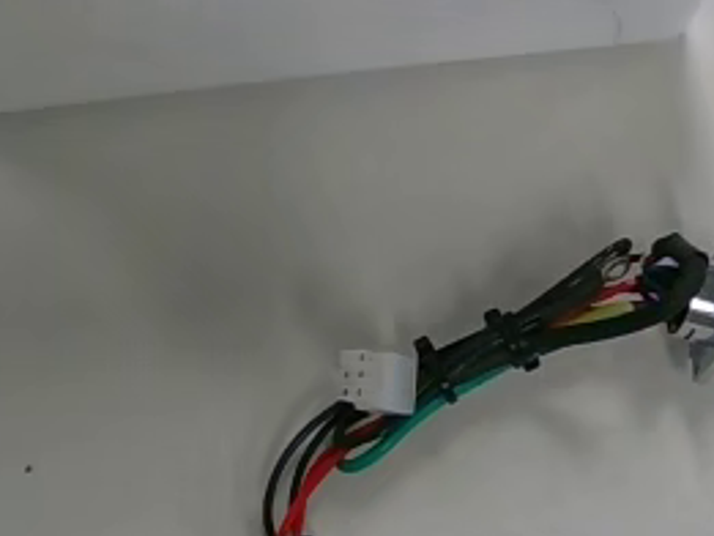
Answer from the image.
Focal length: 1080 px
(1) Does the small white connector seen at (365, 378) measure less than 3 cm from side to side? Yes or no?
Solution: yes
